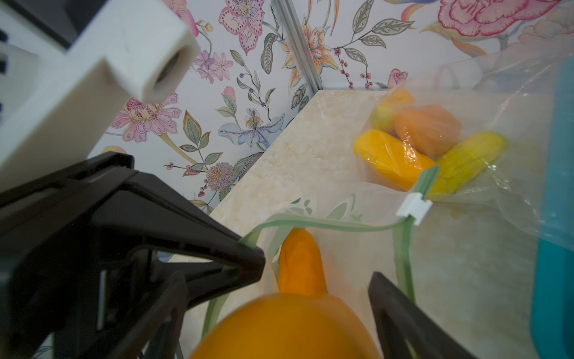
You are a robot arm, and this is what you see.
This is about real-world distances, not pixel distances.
* **Euclidean distance the point at x=167, y=155 to the point at x=458, y=174:** 57.7 centimetres
* **the point at x=332, y=153 range from camera:** 48.5 centimetres
* **depth to the point at x=366, y=86:** 59.1 centimetres
* **the point at x=458, y=174 z-depth:** 25.6 centimetres
* **distance from camera to the point at x=54, y=41:** 5.8 centimetres
* **the point at x=340, y=50 camera depth:** 56.7 centimetres
* **the point at x=366, y=86 / the point at x=340, y=50 distance:** 12.2 centimetres
